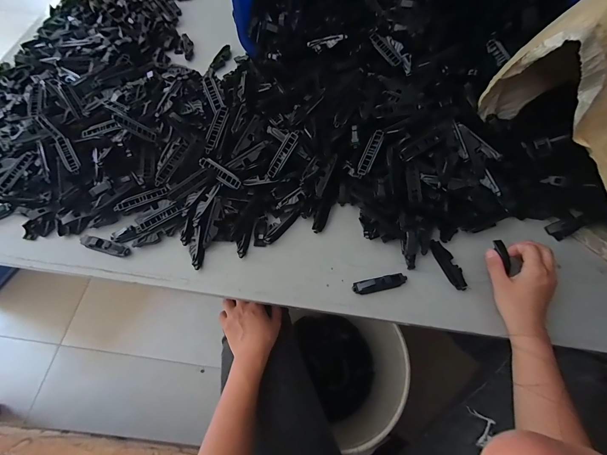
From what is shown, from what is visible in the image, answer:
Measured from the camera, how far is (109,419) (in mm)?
874

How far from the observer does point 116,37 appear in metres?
0.593

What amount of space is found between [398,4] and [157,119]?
17.67 inches

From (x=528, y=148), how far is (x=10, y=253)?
83.6cm

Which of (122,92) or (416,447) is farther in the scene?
(122,92)

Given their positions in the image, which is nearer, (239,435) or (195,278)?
(239,435)

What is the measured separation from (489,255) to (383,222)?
6.16 inches

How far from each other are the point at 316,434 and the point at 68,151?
1.965 ft

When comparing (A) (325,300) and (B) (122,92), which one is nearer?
(A) (325,300)

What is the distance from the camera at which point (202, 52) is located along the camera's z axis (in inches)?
26.45

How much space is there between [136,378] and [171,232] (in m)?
0.750

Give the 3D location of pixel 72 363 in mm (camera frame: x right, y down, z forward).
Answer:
(-681, 402, 888)

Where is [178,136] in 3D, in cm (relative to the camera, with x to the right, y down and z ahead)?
(-19.8, -14.5, 47.7)

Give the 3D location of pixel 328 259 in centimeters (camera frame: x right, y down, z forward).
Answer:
(3.8, 4.9, 46.4)

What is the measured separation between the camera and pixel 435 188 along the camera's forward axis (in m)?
0.467

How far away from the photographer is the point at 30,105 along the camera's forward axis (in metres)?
0.530

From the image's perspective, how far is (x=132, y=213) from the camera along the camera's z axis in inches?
19.46

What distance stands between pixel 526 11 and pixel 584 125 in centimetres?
27.4

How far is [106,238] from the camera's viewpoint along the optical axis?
0.467m

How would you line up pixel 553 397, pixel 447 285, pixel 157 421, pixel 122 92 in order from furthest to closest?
pixel 157 421, pixel 122 92, pixel 447 285, pixel 553 397

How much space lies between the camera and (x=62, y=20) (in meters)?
0.668

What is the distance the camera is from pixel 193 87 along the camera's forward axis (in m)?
0.490

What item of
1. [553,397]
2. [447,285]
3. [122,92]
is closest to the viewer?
[553,397]
